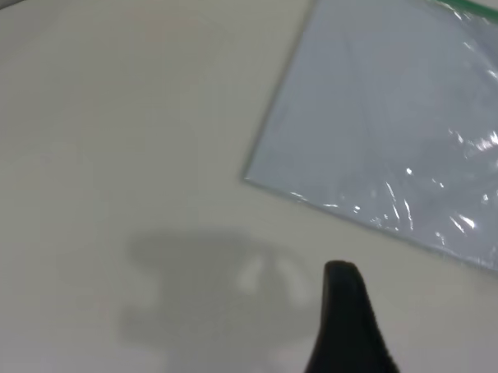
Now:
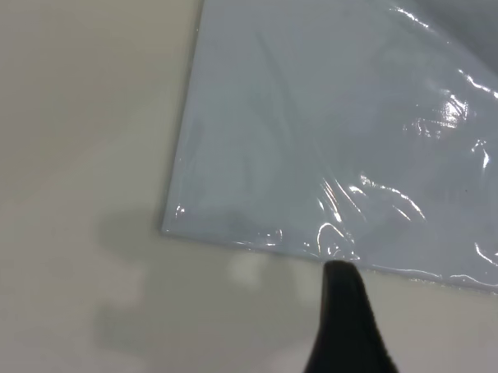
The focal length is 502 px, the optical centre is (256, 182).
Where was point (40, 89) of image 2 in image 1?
[159, 73]
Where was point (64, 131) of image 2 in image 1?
[173, 106]
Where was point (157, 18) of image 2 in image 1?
[253, 28]
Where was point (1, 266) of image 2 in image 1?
[115, 202]
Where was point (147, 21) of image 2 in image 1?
[245, 30]
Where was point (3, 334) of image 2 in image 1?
[110, 253]
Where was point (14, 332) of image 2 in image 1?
[118, 252]
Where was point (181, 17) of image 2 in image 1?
[271, 29]
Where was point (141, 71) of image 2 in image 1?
[236, 67]
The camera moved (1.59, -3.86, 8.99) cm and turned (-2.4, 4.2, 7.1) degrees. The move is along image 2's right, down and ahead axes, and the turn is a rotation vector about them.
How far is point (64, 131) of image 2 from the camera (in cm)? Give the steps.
Same point in image 1: (173, 106)
Lens distortion: small
With the camera's turn undone = (173, 106) rotated by (2.4, -4.2, -7.1) degrees = (124, 96)
Shift in x = 124 − 64 = 60 px
Pixels from centre = 124 − 256 = -132 px
Depth = (focal length × move right − pixels from centre × move ahead) / shift = (502 × 1.59 − (-132) × 8.99) / 60 = (798.18 − (-1186.68)) / 60 = 1984.86 / 60 = 33.1 cm
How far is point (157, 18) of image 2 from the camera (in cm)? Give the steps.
Same point in image 1: (253, 28)
Lens distortion: small
With the camera's turn undone = (253, 28) rotated by (2.4, -4.2, -7.1) degrees = (195, 8)
Shift in x = 195 − 157 = 38 px
Pixels from centre = 195 − 256 = -61 px
Depth = (focal length × move right − pixels from centre × move ahead) / shift = (502 × 1.59 − (-61) × 8.99) / 38 = (798.18 − (-548.39)) / 38 = 1346.57 / 38 = 35.4 cm
